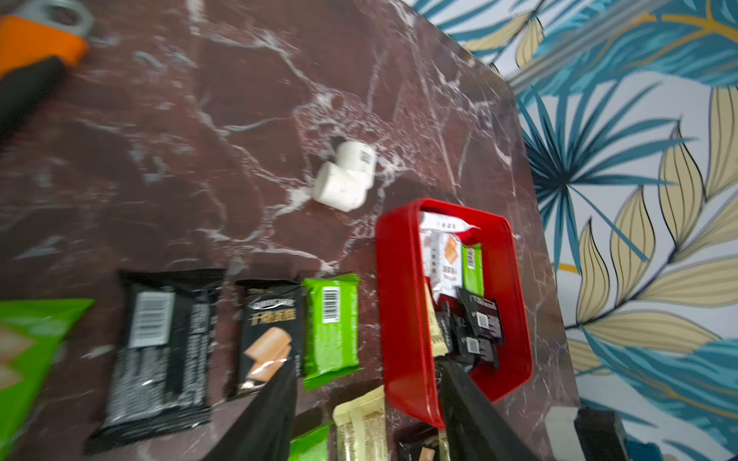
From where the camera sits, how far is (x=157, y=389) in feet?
0.46

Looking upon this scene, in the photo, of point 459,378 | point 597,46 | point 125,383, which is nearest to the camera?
point 459,378

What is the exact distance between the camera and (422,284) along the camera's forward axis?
21.7cm

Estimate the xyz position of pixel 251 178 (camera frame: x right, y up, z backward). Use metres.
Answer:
(-0.092, 0.038, -0.205)

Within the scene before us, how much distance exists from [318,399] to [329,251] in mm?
112

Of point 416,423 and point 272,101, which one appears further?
point 416,423

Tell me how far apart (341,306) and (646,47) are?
2.383 ft

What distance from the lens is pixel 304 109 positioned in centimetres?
24.8

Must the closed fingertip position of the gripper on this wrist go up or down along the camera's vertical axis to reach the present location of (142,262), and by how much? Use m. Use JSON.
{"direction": "up", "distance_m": 0.032}

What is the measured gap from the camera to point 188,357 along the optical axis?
150 millimetres

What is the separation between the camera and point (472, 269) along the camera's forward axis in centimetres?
34.5

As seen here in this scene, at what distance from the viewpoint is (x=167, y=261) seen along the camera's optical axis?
164 millimetres

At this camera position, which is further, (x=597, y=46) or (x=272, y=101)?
(x=597, y=46)

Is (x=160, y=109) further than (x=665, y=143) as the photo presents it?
No

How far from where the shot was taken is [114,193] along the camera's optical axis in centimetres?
15.5

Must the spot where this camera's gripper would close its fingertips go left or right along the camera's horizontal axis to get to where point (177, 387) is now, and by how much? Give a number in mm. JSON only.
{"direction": "left", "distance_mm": 107}

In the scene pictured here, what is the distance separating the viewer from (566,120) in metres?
0.59

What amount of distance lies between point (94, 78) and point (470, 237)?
389 mm

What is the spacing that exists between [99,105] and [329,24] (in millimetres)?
231

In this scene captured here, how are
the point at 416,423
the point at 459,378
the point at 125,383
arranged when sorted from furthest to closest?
the point at 416,423 → the point at 125,383 → the point at 459,378

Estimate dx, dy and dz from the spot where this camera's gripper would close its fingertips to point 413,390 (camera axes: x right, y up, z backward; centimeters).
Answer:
(3.7, -7.4, -11.7)

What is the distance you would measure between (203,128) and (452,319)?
299 mm

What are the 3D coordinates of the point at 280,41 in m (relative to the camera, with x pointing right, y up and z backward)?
(-0.084, 0.168, -0.247)

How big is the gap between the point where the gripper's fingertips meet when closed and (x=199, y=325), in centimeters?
11.9

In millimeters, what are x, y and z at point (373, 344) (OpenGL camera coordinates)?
(5, -102, -246)

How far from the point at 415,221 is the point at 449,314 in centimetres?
13.4

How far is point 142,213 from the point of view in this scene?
6.32 inches
